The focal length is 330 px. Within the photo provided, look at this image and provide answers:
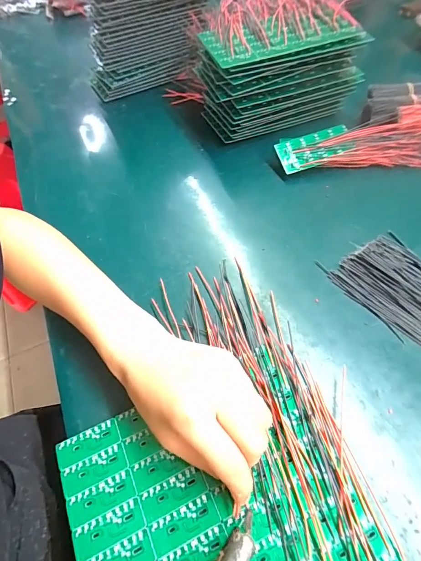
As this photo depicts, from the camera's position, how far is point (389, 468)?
24.7 centimetres

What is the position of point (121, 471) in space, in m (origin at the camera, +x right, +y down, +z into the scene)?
(-0.067, 0.143, 0.250)

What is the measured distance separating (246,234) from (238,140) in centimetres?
18.8

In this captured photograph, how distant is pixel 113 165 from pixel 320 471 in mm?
448

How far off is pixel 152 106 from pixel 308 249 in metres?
0.411

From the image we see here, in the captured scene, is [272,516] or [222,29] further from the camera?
[222,29]

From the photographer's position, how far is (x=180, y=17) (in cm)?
55.4

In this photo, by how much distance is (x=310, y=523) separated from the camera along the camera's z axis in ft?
0.742

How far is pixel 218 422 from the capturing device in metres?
0.203

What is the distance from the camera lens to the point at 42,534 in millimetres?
313

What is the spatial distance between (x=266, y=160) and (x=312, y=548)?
16.74 inches

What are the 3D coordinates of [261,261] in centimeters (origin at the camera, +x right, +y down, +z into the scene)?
(5.6, -2.1, 36.6)

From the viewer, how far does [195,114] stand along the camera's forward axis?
1.792ft

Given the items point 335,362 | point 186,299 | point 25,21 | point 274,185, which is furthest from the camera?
point 25,21

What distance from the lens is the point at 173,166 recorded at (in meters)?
0.479

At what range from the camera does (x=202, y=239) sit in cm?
38.8

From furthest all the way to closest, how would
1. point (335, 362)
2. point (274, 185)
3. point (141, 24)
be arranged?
1. point (141, 24)
2. point (274, 185)
3. point (335, 362)

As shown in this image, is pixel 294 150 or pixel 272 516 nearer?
pixel 272 516

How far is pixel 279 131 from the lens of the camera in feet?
1.670

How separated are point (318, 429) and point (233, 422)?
92 mm

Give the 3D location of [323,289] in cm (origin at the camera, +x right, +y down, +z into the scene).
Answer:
(11.6, 1.0, 34.1)

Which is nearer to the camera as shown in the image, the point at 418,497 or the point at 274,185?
the point at 418,497

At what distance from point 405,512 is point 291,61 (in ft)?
1.579
